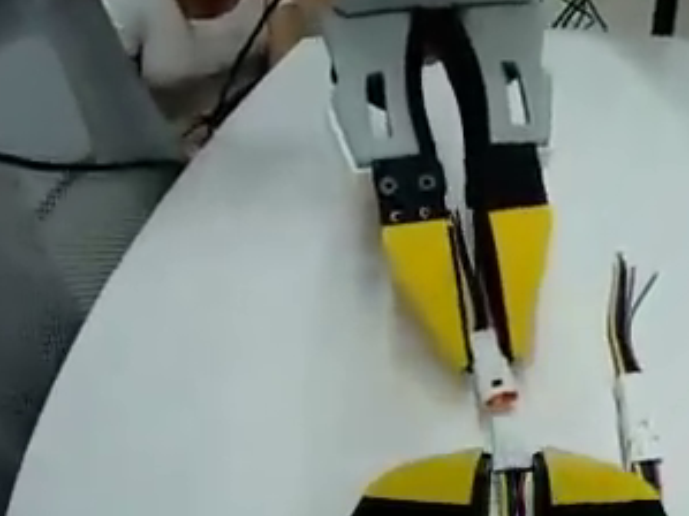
(1) Which is closer to the camera if you compare the surface at x=125, y=155 and the surface at x=173, y=464? Answer in a sentence.
Solution: The surface at x=173, y=464 is nearer.
(2) What depth does the camera see the surface at x=367, y=77 at? Answer in a sentence.
Solution: I'd say 15.8 cm.
(3) Camera-to-surface at x=109, y=252 range? Tell me briefly.
Solution: Estimated at 27.9 cm.
